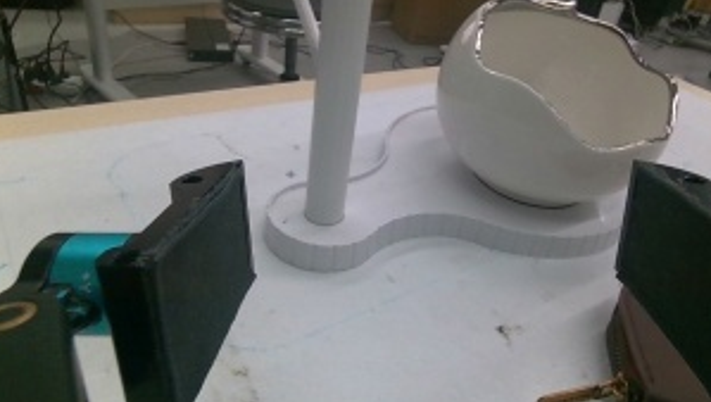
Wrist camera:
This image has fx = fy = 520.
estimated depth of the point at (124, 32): 87 in
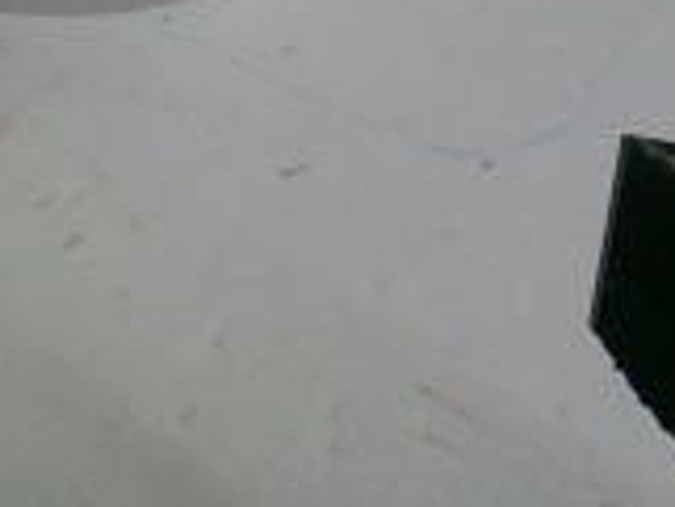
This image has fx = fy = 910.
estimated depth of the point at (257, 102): 9 in
